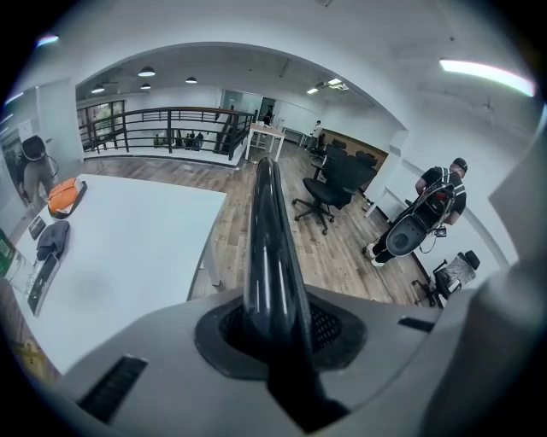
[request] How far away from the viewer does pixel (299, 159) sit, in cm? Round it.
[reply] 426 cm
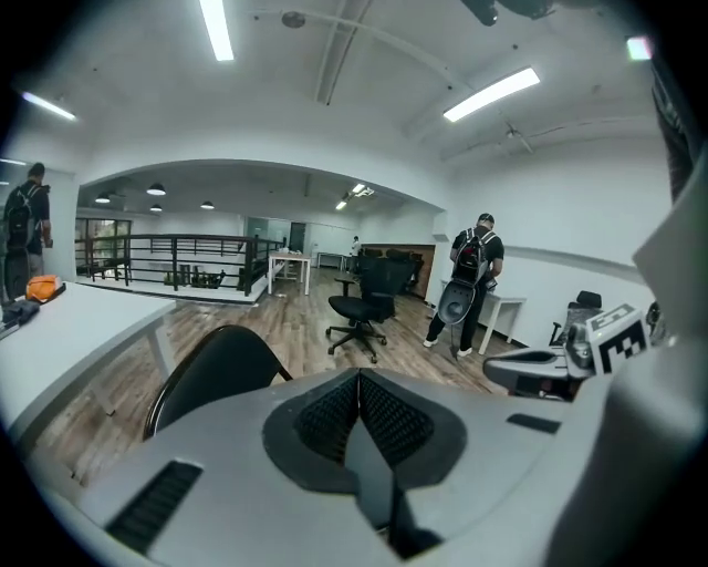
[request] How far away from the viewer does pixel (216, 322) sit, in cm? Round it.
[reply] 161 cm
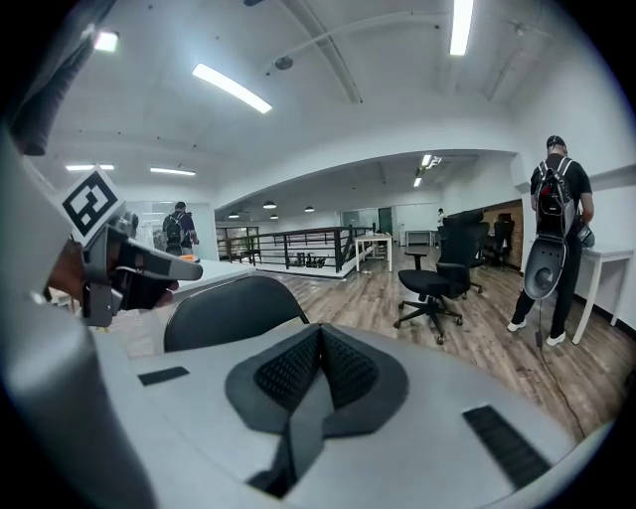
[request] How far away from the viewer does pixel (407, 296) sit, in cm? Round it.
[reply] 179 cm
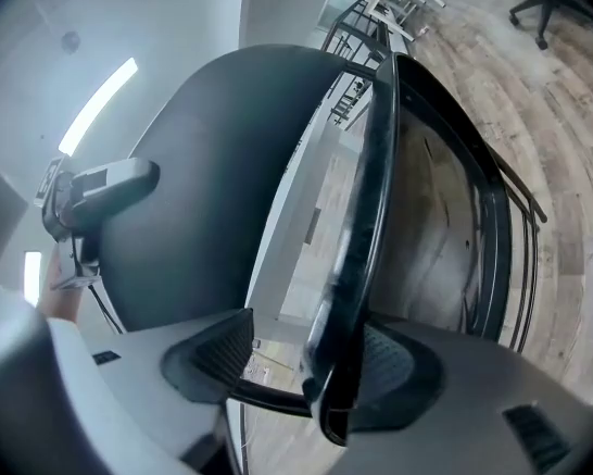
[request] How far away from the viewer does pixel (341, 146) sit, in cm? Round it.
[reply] 40 cm
